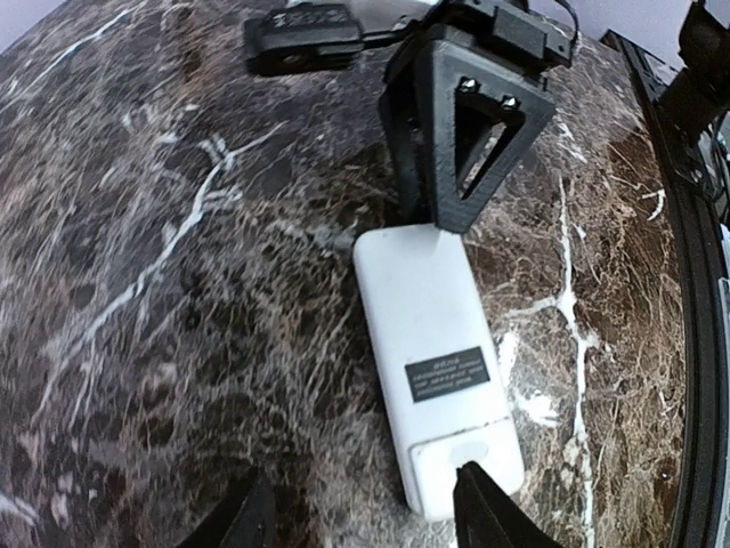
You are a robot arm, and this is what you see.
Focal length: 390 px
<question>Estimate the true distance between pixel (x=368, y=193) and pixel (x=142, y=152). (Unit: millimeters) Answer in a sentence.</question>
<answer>The Euclidean distance from pixel (x=368, y=193) to pixel (x=142, y=152) measures 148 mm.</answer>
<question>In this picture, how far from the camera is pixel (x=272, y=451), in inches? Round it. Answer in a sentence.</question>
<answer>The z-distance from the camera to pixel (x=272, y=451) is 6 in.</answer>
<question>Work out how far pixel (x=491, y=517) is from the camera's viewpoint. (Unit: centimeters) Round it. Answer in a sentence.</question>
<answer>The distance between the lens and pixel (x=491, y=517) is 6 cm.</answer>
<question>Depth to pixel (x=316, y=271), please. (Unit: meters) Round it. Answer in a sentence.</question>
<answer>Pixel (x=316, y=271) lies at roughly 0.20 m from the camera.</answer>
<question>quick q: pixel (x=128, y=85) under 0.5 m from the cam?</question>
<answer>yes</answer>
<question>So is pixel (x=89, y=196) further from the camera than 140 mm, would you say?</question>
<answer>yes</answer>
